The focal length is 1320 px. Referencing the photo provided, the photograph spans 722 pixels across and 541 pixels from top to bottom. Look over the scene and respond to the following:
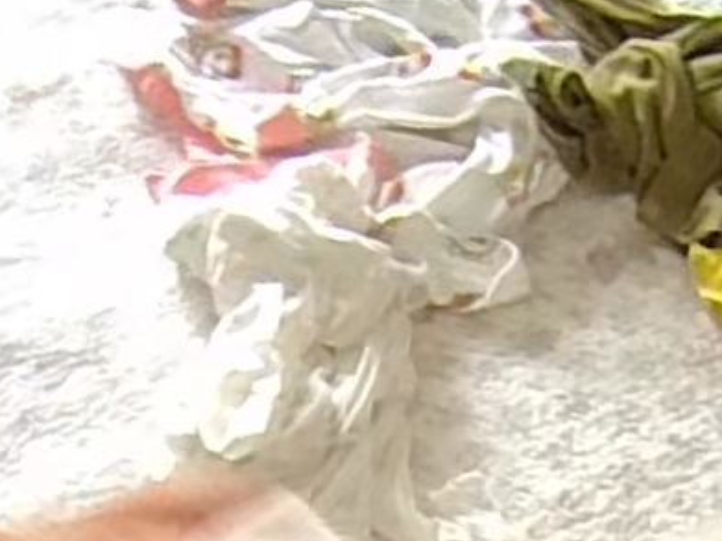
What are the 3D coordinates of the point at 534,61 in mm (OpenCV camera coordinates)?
(120, -144, 910)

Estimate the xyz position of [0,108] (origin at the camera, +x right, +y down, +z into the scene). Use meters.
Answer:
(-0.266, -0.120, 1.028)

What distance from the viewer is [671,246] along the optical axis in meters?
0.876

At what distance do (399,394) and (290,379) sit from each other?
0.229 ft

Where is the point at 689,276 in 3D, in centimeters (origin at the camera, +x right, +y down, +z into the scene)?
(21.7, 0.3, 85.9)

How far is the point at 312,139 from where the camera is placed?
0.942 meters

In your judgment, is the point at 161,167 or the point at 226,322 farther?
the point at 161,167

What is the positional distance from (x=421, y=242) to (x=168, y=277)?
6.76 inches

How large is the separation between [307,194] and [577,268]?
188mm

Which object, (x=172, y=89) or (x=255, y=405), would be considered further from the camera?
(x=172, y=89)

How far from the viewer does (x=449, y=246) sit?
0.874m

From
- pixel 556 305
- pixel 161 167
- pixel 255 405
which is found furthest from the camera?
pixel 161 167

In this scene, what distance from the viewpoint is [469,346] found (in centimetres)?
85.6

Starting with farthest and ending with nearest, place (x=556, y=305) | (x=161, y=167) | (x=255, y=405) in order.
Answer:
(x=161, y=167) → (x=556, y=305) → (x=255, y=405)

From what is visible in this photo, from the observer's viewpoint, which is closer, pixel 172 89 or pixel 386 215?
pixel 386 215

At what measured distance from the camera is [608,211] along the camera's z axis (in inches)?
35.33

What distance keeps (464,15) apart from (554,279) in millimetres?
222

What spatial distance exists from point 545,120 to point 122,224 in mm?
300

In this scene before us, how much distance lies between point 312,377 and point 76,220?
0.247 meters

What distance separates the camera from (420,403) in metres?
0.821

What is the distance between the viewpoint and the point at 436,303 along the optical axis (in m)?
0.869

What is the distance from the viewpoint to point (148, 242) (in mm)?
925

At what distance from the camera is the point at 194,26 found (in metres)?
1.038
